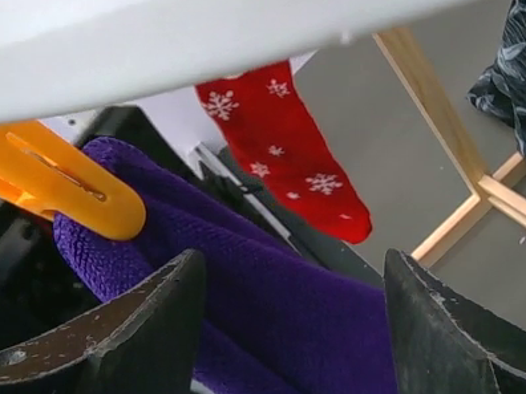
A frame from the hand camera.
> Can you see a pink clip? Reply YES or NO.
NO
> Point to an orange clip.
x=28, y=171
